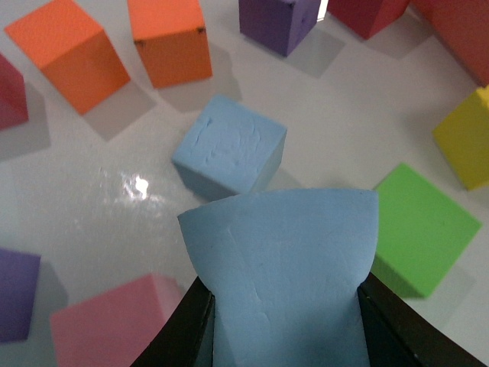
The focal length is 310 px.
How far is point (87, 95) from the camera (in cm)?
27.4
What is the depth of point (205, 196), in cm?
24.4
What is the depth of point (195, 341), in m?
0.064
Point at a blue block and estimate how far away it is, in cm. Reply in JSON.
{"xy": [229, 149], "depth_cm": 20.2}
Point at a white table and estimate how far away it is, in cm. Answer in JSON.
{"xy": [91, 213], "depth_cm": 25.3}
